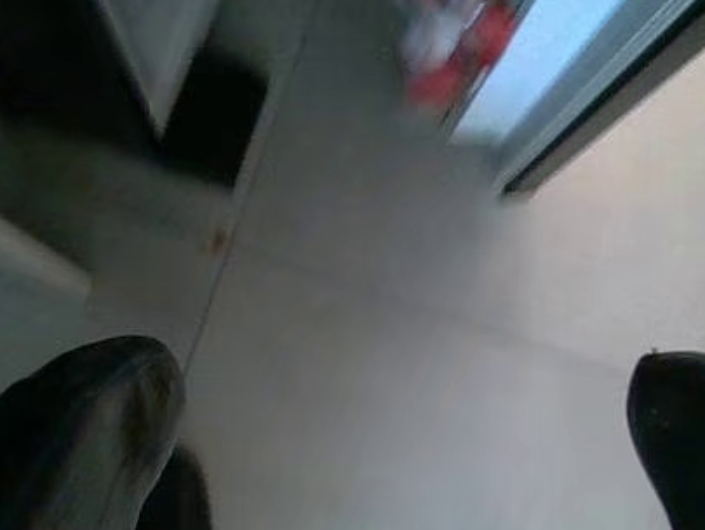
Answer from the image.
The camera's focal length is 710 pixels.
Q1. Check which of point x=154, y=448 and point x=296, y=107 is farther from the camera.
Options: point x=296, y=107 | point x=154, y=448
A1. point x=296, y=107

Q2. In this image, is point x=70, y=379 over 0.05 m away from the camera?
Options: No | Yes
A2. Yes

Q3. Camera-to-point x=302, y=283 range?
Options: 0.69 m | 1.08 m
A3. 0.69 m

